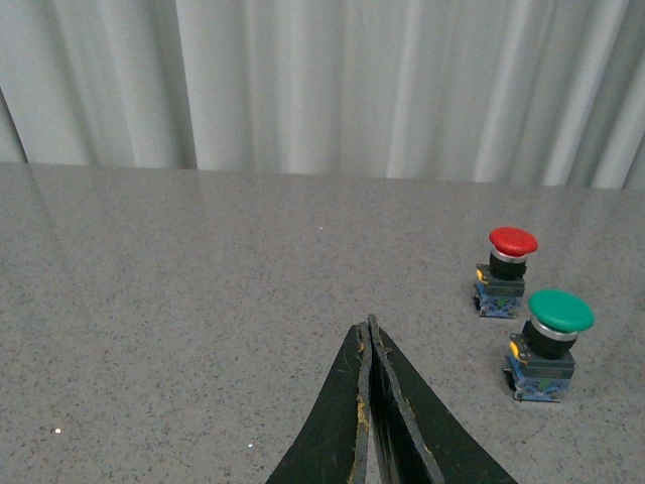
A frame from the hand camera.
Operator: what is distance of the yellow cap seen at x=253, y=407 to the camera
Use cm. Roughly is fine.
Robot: can't see any yellow cap
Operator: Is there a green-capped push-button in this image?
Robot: yes
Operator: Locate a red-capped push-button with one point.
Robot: x=509, y=271
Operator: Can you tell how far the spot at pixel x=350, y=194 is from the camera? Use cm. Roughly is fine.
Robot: approx. 61 cm
